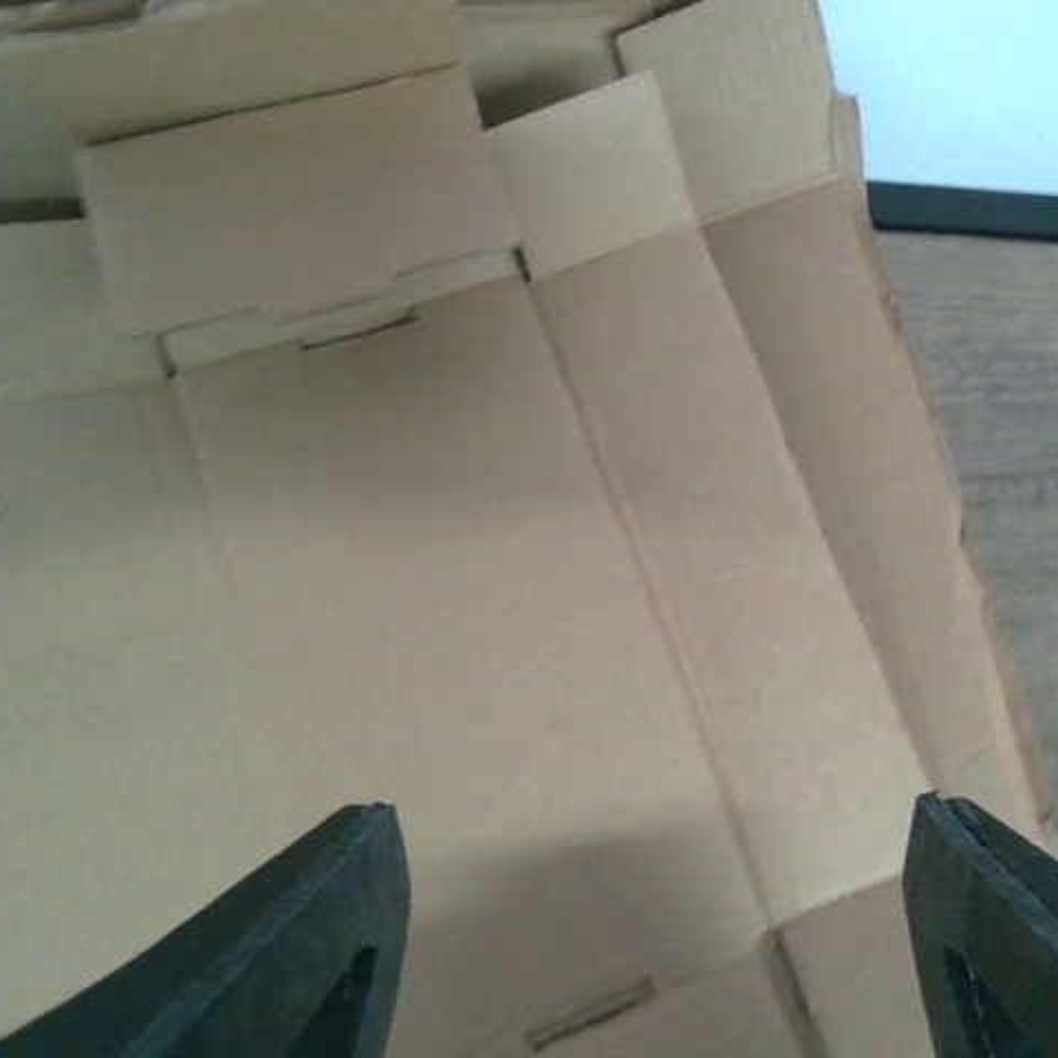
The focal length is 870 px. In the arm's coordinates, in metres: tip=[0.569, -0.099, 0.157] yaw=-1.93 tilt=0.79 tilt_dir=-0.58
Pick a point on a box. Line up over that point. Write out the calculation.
Box: pixel (567, 556)
Where the gripper would land: (555, 843)
Offset right in the picture ≈ 0.001 m
Offset up in the picture ≈ 0.066 m
Picture right, in the arm's axes = (cos(yaw), sin(yaw)) = (cos(-1.93), sin(-1.93)) = (-0.352, -0.936)
Picture up, in the arm's axes = (-sin(yaw), cos(yaw)) = (0.936, -0.352)
Move = offset right * picture right + offset up * picture up = 0.001 * (-0.352, -0.936) + 0.066 * (0.936, -0.352) = (0.061, -0.024) m
New position = tip + move = (0.569, -0.099) + (0.061, -0.024) = (0.630, -0.123) m
Distance to move = sqrt(0.061^2 + (-0.024)^2) = 0.066 m
Lined up before the move (within 0.02 m)? 0.066 >= 0.02, so no
